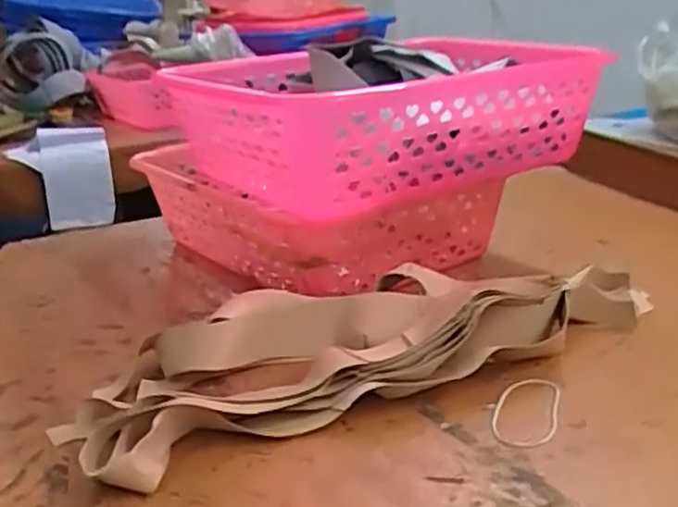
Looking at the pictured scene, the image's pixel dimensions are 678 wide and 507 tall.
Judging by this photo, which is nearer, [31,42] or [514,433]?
[514,433]

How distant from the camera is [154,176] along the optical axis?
2.785 ft

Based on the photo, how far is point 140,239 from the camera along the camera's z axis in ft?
3.205

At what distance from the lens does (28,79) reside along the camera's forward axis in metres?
1.620

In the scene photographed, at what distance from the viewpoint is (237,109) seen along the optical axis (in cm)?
61.0

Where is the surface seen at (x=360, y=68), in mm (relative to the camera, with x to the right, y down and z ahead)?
(22, -189, 738)

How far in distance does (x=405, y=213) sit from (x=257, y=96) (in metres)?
0.213

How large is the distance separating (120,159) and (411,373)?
1036mm

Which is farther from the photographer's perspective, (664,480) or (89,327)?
(89,327)

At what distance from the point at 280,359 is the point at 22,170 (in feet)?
3.184

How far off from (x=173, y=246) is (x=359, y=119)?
44.1cm

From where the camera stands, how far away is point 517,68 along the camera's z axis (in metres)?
0.647

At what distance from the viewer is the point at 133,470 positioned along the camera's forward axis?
0.485 m

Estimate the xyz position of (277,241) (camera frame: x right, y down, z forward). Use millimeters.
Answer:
(-60, -11, 704)

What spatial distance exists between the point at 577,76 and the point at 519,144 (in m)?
0.083

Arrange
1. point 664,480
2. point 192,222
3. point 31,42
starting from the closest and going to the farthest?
1. point 664,480
2. point 192,222
3. point 31,42

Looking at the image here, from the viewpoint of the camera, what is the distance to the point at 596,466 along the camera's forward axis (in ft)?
1.592

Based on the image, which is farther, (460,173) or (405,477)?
(460,173)

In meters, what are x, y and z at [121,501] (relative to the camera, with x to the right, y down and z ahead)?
(-0.146, 0.167, 0.484)

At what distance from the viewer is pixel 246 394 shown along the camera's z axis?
584mm

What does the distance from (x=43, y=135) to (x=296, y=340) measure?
99.6 cm

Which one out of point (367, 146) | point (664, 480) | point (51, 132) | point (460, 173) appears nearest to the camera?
point (664, 480)

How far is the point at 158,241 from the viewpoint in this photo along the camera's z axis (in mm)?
956
